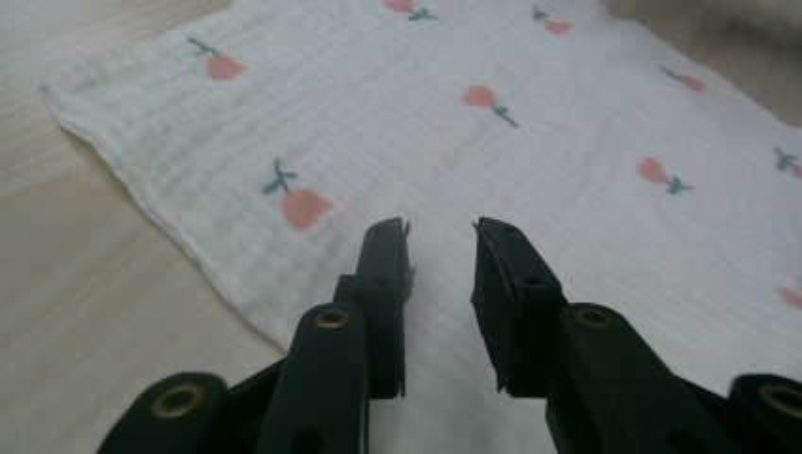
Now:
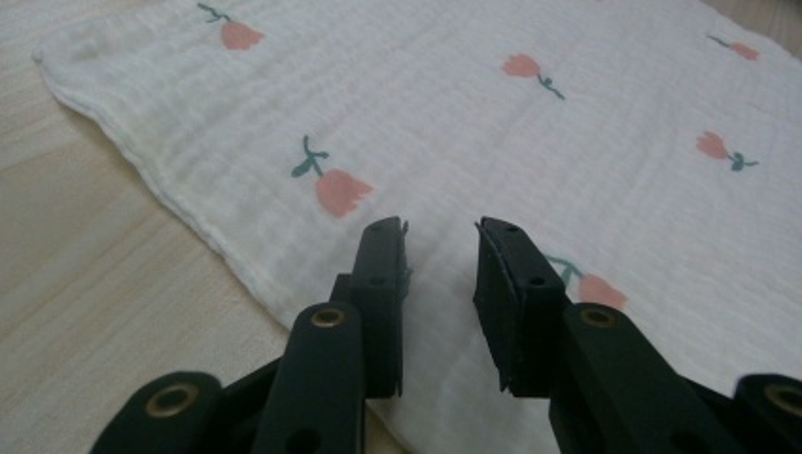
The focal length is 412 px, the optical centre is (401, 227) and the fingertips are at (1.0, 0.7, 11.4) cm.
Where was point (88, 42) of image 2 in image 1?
[89, 73]
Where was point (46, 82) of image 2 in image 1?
[50, 111]
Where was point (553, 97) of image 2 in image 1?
[506, 125]
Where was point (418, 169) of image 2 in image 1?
[377, 189]
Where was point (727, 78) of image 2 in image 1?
[673, 108]
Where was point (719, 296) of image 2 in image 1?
[642, 307]
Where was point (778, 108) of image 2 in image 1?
[718, 137]
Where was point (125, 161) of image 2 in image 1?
[116, 180]
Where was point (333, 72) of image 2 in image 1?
[307, 101]
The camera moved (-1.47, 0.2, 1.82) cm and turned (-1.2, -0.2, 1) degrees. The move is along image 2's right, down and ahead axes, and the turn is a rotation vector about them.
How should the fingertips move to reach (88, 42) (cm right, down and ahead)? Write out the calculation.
In image 1: (89, 73)
Lens distortion: small
Corrected for the turn = (89, 73) rotated by (1.2, 0.2, -1) degrees = (86, 69)
Parallax in y = 69 - 42 = 27 px
Pixels from centre = 69 - 227 = -158 px
Depth = (focal length * move down - pixels from centre * move ahead) / parallax = (412 * 0.2 - (-158) * 1.82) / 27 = (82.4 - (-287.56)) / 27 = 369.96 / 27 = 13.7 cm
Right of the camera = (x - centre x) * depth / focal length = (88 - 401) * 13.7 / 412 = -10.4 cm
Down from the camera = (y - centre y) * depth / focal length = (42 - 227) * 13.7 / 412 = -6.2 cm
Offset = (right, down, depth) - fingertips = (-10.4, -6.2, 13.7) - (1.0, 0.7, 11.4) = (-11.4, -6.9, 2.3) cm
Between the fingers? no
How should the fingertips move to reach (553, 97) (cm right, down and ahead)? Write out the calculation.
In image 1: (506, 125)
Lens distortion: small
Corrected for the turn = (506, 125) rotated by (1.2, 0.2, -1) degrees = (506, 114)
Parallax in x = 506 - 553 = -47 px
Pixels from centre = 506 - 401 = 105 px
Depth = (focal length * move right - pixels from centre * move ahead) / parallax = (412 * (-1.47) - 105 * 1.82) / (-47) = (-605.64 - 191.1) / (-47) = -796.74 / (-47) = 17.0 cm
Right of the camera = (x - centre x) * depth / focal length = (553 - 401) * 17.0 / 412 = 6.3 cm
Down from the camera = (y - centre y) * depth / focal length = (97 - 227) * 17.0 / 412 = -5.4 cm
Offset = (right, down, depth) - fingertips = (6.3, -5.4, 17.0) - (1.0, 0.7, 11.4) = (5.3, -6.1, 5.6) cm
Between the fingers? no
